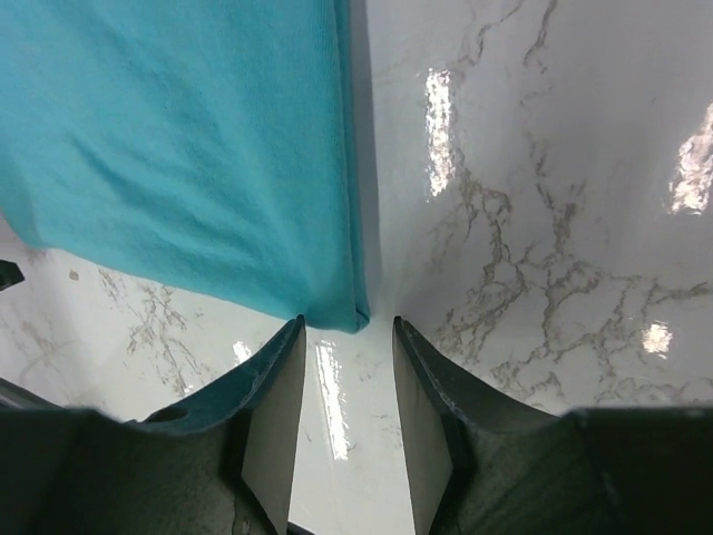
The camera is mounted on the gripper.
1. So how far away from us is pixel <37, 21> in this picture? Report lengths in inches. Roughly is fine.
7 inches
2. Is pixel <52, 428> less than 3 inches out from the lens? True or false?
true
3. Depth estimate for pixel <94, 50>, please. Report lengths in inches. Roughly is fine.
6 inches
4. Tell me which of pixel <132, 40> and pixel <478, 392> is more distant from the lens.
pixel <132, 40>
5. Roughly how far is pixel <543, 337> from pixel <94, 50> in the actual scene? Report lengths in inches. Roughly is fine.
7 inches
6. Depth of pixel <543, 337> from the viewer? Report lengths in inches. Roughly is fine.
5 inches
